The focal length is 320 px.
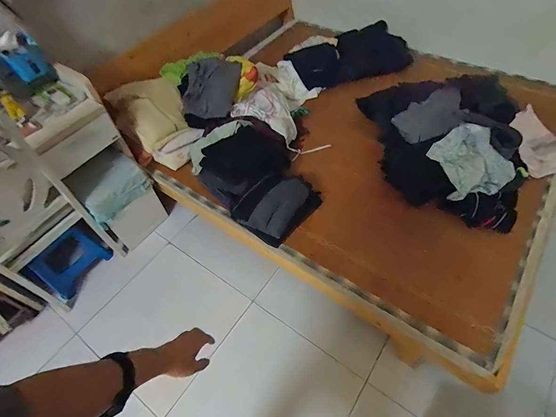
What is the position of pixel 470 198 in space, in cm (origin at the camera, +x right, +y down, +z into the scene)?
(82.2, -4.1, 138.1)

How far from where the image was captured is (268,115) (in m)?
1.671

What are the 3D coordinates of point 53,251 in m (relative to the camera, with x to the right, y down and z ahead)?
(-1.065, 0.202, 1.535)

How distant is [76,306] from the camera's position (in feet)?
5.682

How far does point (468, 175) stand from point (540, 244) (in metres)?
0.388

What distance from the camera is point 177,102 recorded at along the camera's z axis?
1.643m

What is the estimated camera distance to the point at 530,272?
4.095 ft

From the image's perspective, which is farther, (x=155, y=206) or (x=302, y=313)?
(x=155, y=206)

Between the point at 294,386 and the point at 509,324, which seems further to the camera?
the point at 294,386

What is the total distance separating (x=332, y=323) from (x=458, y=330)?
0.551 metres

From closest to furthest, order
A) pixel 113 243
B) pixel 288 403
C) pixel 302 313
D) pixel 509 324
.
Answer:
1. pixel 509 324
2. pixel 288 403
3. pixel 302 313
4. pixel 113 243

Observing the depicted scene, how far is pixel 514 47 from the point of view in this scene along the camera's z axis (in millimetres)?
1896

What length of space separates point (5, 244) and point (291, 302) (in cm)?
125.9

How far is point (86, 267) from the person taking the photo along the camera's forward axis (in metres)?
1.741

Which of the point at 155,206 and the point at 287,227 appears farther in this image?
the point at 155,206

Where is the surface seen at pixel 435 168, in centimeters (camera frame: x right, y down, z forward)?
(70.0, -17.9, 143.6)

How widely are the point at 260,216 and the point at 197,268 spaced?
603mm

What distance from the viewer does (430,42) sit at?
2.183 meters

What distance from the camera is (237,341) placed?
152.9 cm

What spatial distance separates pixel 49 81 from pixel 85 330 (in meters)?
1.200

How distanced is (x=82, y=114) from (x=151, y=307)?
972 mm

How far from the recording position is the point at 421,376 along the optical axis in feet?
4.195

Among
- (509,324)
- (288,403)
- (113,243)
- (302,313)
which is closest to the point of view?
(509,324)
